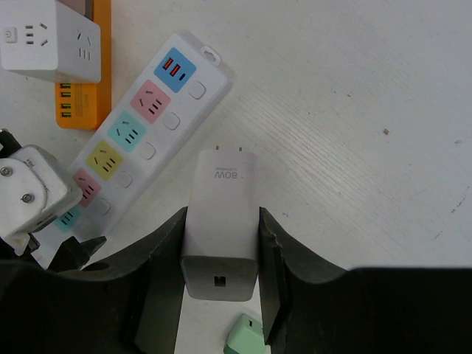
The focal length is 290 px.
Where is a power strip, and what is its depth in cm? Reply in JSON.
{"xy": [186, 80], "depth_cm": 30.1}
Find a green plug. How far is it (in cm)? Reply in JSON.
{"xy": [245, 339], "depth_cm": 33.0}
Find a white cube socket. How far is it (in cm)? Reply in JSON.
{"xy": [49, 43], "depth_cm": 24.5}
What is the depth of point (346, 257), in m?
0.33
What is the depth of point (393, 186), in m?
0.32
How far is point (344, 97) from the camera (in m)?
0.31
